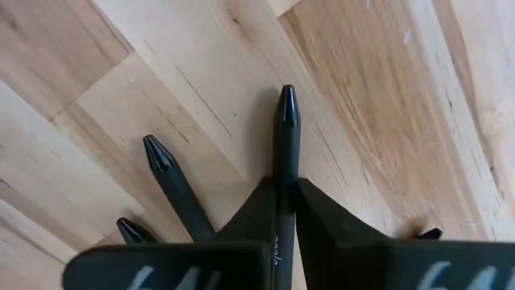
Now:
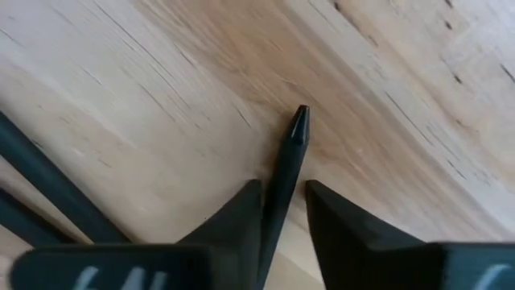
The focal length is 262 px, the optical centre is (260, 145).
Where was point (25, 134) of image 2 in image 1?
[200, 200]
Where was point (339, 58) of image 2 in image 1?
[473, 196]
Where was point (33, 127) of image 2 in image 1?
[210, 196]
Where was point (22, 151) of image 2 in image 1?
[196, 216]
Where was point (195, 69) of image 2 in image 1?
[370, 183]
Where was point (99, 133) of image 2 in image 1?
hidden
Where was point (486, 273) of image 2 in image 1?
on the gripper
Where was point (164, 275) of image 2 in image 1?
on the gripper
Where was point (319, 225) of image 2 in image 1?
on the gripper
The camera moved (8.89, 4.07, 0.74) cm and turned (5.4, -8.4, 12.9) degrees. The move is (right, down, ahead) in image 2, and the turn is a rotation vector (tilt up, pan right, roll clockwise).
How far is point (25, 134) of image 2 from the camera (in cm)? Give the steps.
In image 1: (200, 200)
Lens distortion: small
Corrected for the turn = (200, 200) rotated by (-5.4, 8.4, -12.9) degrees = (255, 233)
Parallax in x = 255 − 25 = 230 px
Pixels from centre = 255 − 260 = -5 px
Depth = (focal length × move right − pixels from centre × move ahead) ÷ parallax = (262 × 8.89 − (-5) × 0.74) ÷ 230 = (2329.18 − (-3.7)) ÷ 230 = 2332.88 ÷ 230 = 10.1 cm
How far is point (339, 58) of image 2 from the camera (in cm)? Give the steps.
In image 1: (473, 196)
Lens distortion: small
Corrected for the turn = (473, 196) rotated by (-5.4, 8.4, -12.9) degrees = (561, 169)
Parallax in x = 561 − 339 = 222 px
Pixels from centre = 561 − 260 = 301 px
Depth = (focal length × move right − pixels from centre × move ahead) ÷ parallax = (262 × 8.89 − 301 × 0.74) ÷ 222 = (2329.18 − 222.74) ÷ 222 = 2106.44 ÷ 222 = 9.5 cm
